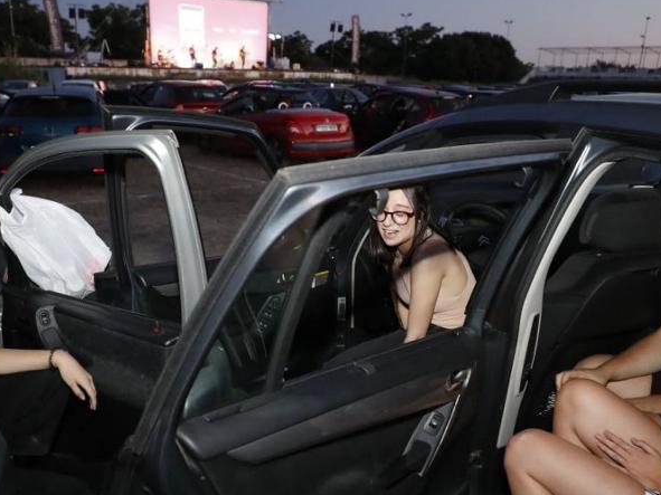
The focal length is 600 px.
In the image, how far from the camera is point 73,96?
9.54m

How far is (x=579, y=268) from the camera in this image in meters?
2.57

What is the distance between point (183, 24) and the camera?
46228 millimetres

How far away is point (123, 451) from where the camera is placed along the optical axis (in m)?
1.48

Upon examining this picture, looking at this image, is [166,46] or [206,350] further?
[166,46]

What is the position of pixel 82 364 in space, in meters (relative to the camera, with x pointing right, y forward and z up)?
(-1.05, 2.45, -0.50)

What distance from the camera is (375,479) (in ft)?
5.81

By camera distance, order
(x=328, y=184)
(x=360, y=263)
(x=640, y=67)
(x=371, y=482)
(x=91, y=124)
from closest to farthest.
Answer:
(x=328, y=184) < (x=371, y=482) < (x=360, y=263) < (x=91, y=124) < (x=640, y=67)

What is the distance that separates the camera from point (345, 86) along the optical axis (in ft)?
66.9

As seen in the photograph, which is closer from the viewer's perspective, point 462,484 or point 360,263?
point 462,484

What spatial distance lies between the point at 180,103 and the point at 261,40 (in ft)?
122

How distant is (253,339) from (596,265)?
1578 millimetres

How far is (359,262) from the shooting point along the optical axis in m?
3.01

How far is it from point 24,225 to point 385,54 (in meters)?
77.8

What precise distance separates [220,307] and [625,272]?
1.77 meters

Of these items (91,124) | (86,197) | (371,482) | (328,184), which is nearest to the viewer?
(328,184)

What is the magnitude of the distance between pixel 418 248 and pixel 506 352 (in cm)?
59

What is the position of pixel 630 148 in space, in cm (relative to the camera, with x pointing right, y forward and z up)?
(92, 197, 30)

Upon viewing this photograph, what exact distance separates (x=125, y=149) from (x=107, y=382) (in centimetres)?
95

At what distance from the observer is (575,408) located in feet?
7.00

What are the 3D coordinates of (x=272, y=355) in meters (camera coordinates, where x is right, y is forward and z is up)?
(-0.16, 1.58, -0.29)

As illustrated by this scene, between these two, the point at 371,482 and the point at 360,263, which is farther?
the point at 360,263

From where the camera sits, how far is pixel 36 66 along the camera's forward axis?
4026 cm
